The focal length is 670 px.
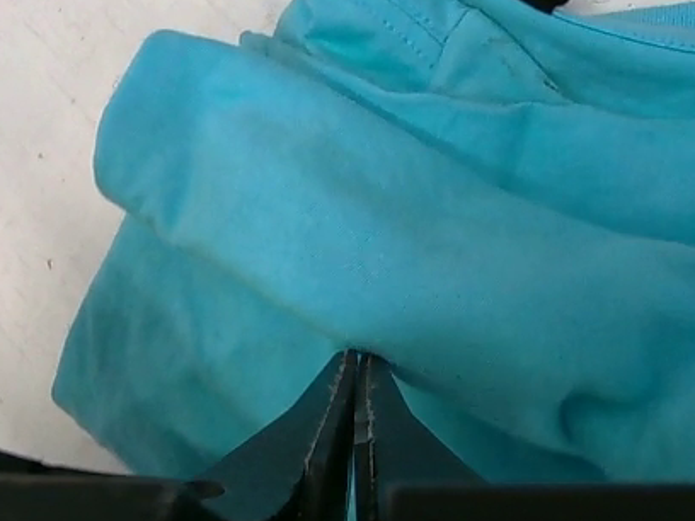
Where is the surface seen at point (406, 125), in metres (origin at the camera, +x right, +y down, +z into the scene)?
(0.016, -0.036, 0.180)

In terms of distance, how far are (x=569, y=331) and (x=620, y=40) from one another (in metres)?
0.081

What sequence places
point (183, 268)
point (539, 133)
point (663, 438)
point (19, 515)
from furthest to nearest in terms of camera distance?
1. point (183, 268)
2. point (539, 133)
3. point (663, 438)
4. point (19, 515)

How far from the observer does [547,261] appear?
0.467 ft

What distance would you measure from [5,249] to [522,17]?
24.3 centimetres

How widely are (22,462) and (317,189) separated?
0.101 m

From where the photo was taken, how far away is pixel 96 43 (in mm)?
283

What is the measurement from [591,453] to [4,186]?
279 mm

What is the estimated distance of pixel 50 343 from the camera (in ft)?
0.941

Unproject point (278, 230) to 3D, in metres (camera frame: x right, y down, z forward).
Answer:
(-0.016, -0.007, 0.162)

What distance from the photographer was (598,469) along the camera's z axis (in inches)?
5.44

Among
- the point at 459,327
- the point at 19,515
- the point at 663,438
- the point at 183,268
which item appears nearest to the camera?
the point at 19,515

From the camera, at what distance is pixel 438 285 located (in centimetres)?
14.5

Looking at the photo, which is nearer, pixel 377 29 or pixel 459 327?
pixel 459 327

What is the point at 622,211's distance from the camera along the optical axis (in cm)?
16.5

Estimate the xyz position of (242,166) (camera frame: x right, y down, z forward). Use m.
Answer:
(-0.026, -0.023, 0.169)

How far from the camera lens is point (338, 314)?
0.495 ft

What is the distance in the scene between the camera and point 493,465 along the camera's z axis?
0.517 ft

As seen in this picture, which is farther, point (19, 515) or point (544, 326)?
point (544, 326)

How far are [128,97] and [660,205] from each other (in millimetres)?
141

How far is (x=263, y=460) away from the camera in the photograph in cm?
8.5

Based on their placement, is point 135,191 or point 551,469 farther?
point 135,191

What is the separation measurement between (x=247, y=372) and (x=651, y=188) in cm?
11.9
